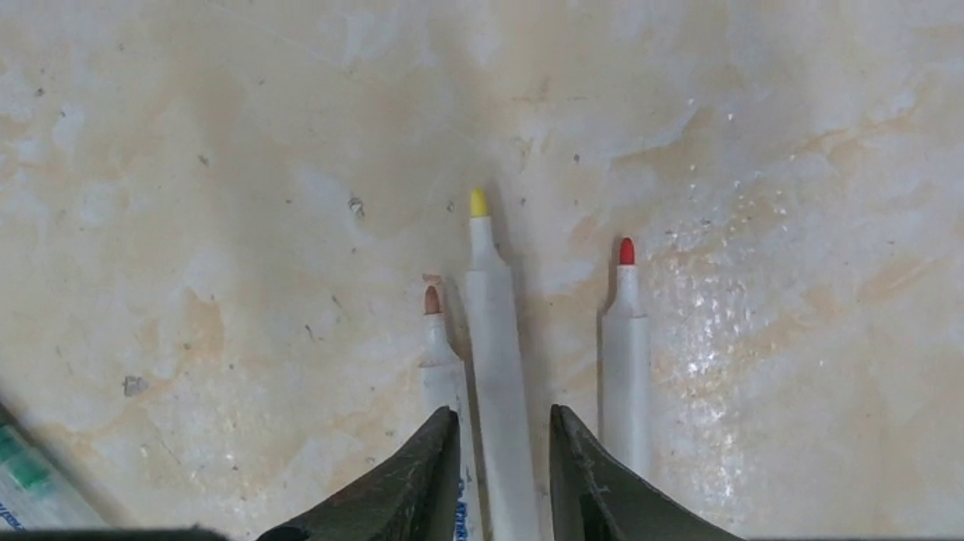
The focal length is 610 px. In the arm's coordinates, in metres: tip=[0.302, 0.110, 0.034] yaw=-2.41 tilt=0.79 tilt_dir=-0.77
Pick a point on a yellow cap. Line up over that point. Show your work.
Yellow cap: pixel (477, 195)
Spot straight below the gripper: (510, 408)
Error right in the picture ≈ -0.009 m
Error up in the picture ≈ 0.058 m
Picture right, in the arm's axes = (cos(yaw), sin(yaw)) = (cos(-2.41), sin(-2.41)) = (-0.744, -0.668)
Picture up, in the arm's axes = (-sin(yaw), cos(yaw)) = (0.668, -0.744)
Move = error right × picture right + error up × picture up = -0.009 × (-0.744, -0.668) + 0.058 × (0.668, -0.744) = (0.045, -0.037) m
Target = tip + move = (0.302, 0.110) + (0.045, -0.037) = (0.347, 0.073) m
Distance to move = √(0.045² + (-0.037)²) = 0.058 m
Lined up already (within 0.02 m)? 0.058 ≥ 0.02, so no
